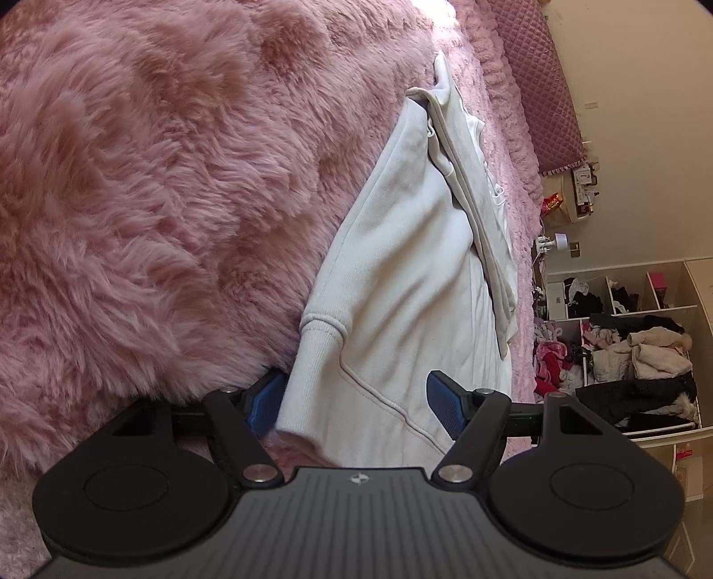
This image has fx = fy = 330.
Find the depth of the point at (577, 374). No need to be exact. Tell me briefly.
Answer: 84 inches.
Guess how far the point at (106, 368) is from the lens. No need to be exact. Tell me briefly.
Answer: Its depth is about 3 inches.
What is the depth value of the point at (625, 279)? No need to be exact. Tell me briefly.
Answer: Depth: 95 inches.
